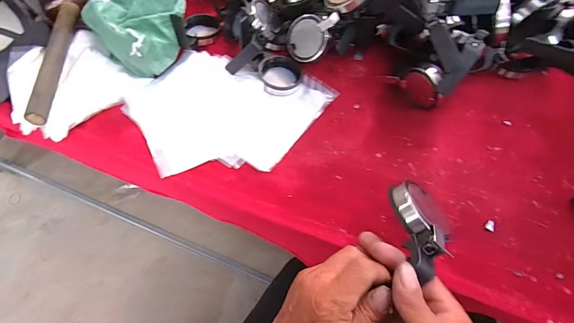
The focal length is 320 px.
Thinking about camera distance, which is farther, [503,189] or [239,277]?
[239,277]

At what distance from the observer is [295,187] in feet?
1.402

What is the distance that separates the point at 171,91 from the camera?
0.491 meters

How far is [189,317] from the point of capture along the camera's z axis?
940 millimetres

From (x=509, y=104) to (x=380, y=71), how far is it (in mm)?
192

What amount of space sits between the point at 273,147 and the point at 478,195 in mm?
277

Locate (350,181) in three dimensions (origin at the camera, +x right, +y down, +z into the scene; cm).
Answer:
(8.4, 2.7, 44.0)

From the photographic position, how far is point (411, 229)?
309 millimetres

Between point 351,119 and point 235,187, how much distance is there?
0.206m

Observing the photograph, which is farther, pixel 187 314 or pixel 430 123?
pixel 187 314

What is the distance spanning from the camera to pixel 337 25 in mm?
472

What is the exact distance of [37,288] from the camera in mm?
977

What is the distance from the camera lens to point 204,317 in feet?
3.100

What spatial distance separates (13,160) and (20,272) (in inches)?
17.49

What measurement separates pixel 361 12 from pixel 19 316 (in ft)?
4.011

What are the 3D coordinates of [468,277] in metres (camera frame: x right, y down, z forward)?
(0.207, 0.133, 0.390)

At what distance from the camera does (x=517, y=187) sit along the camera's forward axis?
44.5cm

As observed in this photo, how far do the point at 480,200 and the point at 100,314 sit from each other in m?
1.052

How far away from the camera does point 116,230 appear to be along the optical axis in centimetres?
106.0

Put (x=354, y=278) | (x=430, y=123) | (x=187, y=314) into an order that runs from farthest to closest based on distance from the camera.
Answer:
1. (x=187, y=314)
2. (x=430, y=123)
3. (x=354, y=278)

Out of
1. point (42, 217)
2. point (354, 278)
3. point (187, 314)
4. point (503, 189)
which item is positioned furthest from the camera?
point (42, 217)

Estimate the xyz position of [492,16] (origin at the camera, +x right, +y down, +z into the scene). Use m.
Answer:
(0.283, -0.202, 0.464)

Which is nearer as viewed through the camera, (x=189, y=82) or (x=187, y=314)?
(x=189, y=82)
